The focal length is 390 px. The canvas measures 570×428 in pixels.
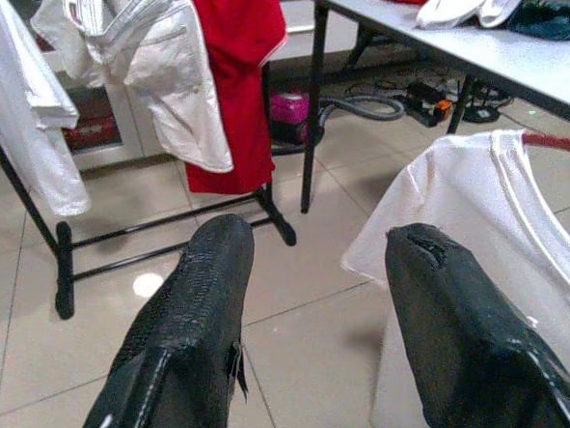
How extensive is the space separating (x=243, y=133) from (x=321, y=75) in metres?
0.242

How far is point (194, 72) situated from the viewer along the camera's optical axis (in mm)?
806

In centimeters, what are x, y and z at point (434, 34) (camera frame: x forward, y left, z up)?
(58.8, -22.8, 27.4)

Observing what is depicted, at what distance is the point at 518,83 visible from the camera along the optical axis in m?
0.452

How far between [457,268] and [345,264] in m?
0.477

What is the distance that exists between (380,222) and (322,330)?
568 mm

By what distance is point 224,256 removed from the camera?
75 millimetres

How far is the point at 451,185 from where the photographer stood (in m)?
0.329

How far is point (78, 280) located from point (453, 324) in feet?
3.938

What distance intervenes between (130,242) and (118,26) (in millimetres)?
668

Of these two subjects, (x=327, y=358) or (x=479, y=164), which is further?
(x=327, y=358)

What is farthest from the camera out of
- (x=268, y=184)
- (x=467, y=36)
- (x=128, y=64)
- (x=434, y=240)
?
(x=268, y=184)

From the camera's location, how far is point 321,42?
899mm

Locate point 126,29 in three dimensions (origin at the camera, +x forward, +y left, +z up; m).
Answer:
(0.736, 0.300, 0.350)

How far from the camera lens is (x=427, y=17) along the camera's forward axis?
59.2 cm

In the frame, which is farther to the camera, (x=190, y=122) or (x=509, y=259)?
(x=190, y=122)

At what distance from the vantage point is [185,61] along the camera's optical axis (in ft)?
2.583

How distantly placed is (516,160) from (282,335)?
0.756m

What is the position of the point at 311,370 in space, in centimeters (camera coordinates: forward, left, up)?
(88.2, -5.8, -35.0)

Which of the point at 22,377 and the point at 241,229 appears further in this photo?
the point at 22,377

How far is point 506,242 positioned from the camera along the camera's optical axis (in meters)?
0.281

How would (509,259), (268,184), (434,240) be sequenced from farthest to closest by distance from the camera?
(268,184) → (509,259) → (434,240)

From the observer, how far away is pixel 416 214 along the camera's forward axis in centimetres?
39.5
